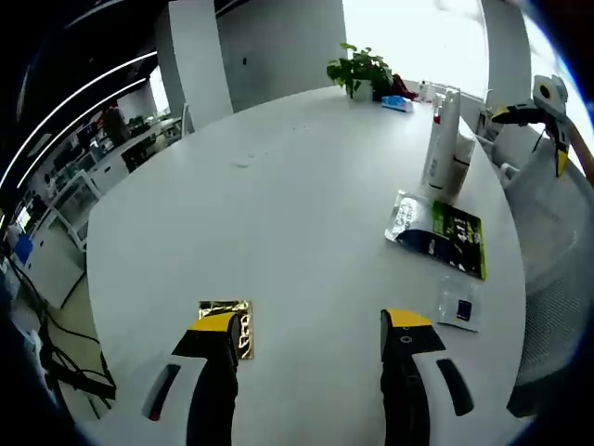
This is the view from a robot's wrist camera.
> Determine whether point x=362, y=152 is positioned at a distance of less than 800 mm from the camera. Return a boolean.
true
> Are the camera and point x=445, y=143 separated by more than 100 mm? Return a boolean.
true
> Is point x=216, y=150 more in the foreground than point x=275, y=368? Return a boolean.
false
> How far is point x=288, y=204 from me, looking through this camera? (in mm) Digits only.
297
